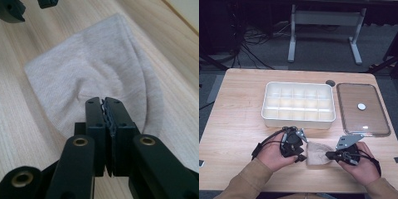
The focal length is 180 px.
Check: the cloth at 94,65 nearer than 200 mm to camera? Yes.
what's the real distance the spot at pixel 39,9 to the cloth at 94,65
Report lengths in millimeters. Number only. 112
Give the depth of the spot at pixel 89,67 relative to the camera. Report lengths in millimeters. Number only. 127
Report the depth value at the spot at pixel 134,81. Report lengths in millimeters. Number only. 113
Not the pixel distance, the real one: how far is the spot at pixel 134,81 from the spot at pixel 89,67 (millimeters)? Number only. 34
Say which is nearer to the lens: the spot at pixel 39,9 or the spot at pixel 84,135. spot at pixel 84,135
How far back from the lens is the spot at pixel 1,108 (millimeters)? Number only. 141
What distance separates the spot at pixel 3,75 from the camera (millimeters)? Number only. 153
